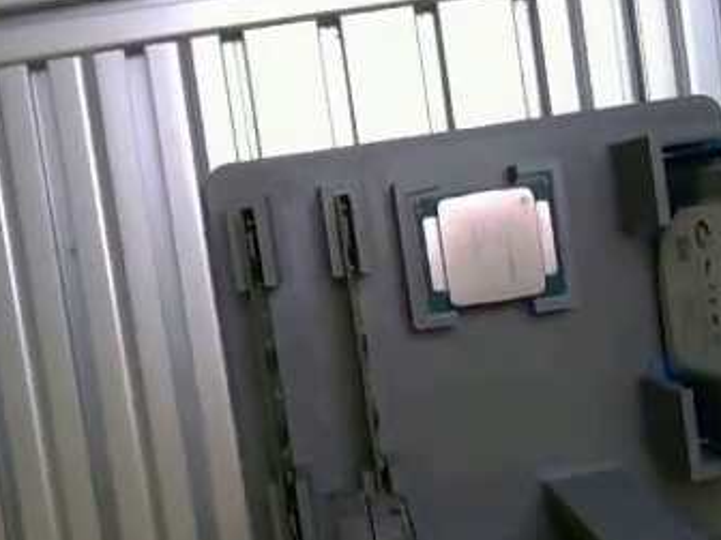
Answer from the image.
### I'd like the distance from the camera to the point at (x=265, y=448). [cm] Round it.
34

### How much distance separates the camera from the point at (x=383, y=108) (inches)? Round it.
13

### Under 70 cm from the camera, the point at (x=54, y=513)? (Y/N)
Y

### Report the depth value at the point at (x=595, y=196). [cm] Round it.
34

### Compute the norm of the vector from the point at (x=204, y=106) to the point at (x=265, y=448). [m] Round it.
0.14

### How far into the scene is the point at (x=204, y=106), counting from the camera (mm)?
338

